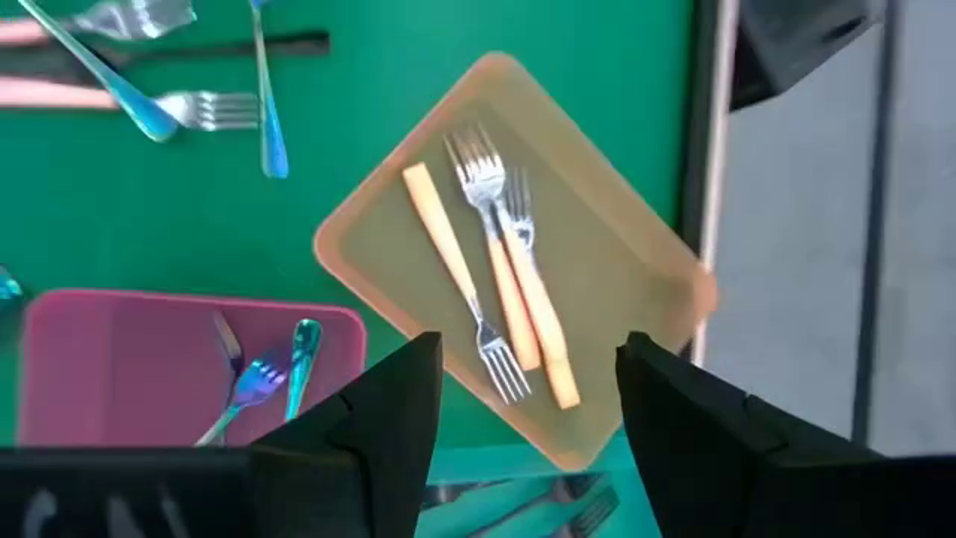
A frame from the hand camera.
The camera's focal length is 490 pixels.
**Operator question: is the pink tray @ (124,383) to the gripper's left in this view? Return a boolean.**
true

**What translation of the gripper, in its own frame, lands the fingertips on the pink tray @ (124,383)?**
left: 26.3 centimeters, then down: 13.5 centimeters, then forward: 19.1 centimeters

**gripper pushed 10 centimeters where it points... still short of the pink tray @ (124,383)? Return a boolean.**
true

